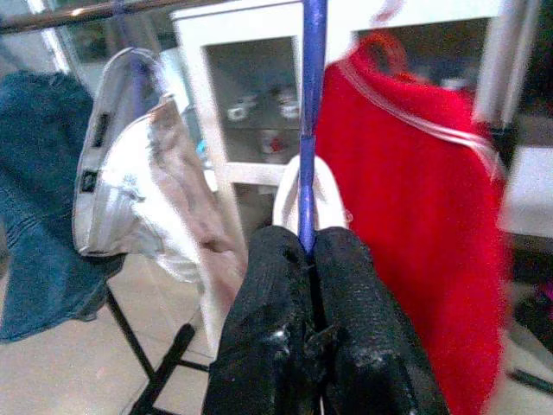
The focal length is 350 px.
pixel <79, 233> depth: 44.7 cm.
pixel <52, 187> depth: 49.2 cm.
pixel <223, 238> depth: 46.0 cm.
